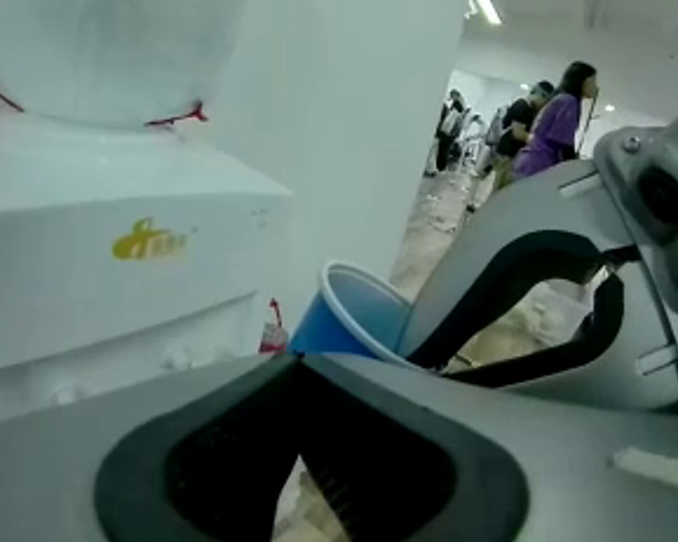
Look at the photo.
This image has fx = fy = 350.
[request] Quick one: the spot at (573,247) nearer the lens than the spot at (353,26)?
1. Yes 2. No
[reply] 1
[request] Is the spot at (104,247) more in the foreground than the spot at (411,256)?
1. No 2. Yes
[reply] 2
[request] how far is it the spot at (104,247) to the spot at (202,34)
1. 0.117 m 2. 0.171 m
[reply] 2
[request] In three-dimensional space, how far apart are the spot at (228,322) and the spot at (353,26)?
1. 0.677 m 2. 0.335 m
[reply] 1
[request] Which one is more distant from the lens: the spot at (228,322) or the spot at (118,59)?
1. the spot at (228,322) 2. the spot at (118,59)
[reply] 1
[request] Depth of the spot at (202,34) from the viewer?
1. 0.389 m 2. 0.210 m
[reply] 2
